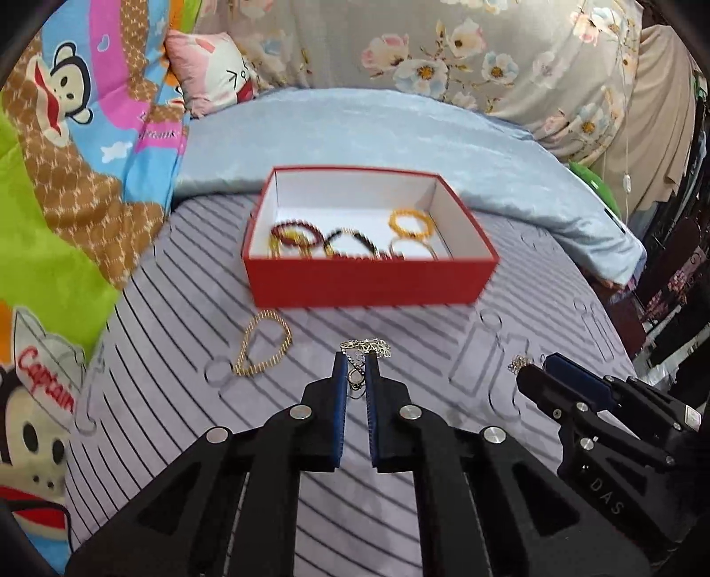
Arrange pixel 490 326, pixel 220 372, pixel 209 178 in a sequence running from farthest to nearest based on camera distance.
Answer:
pixel 209 178, pixel 490 326, pixel 220 372

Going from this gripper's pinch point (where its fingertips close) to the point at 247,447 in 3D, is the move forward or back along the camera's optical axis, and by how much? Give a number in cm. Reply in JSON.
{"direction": "back", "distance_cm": 6.6}

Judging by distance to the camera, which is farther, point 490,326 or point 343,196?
point 343,196

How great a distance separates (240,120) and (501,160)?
684 millimetres

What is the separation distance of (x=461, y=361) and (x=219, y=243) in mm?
297

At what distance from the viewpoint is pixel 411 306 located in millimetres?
265

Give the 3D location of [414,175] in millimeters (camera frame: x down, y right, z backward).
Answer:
(-156, 81, -347)

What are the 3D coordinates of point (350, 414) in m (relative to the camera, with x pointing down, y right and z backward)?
(0.095, -0.004, -0.192)

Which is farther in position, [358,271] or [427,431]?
[358,271]

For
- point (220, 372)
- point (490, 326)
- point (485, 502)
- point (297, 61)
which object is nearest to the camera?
point (485, 502)

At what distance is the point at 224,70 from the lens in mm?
592

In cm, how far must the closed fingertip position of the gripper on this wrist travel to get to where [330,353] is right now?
9.8

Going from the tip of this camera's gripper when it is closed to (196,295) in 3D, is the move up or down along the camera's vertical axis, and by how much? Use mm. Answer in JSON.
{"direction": "up", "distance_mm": 27}

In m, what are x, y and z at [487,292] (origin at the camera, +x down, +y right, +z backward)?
(0.004, 0.153, -0.290)

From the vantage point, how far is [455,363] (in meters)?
0.23

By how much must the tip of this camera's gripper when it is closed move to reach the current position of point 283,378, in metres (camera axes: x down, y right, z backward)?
(0.037, -0.057, -0.073)

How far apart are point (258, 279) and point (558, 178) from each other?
36.07 inches

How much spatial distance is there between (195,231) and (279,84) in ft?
3.03

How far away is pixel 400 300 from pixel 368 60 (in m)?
1.04

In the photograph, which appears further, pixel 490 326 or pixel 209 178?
pixel 209 178

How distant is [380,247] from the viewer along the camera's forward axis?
322mm

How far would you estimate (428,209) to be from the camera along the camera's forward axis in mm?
388

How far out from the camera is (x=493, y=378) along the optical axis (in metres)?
0.22

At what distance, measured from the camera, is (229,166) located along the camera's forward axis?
14.70 inches

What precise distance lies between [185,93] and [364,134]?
0.60 m

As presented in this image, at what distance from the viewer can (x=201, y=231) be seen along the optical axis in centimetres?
31.5

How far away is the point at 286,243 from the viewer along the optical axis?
295 millimetres
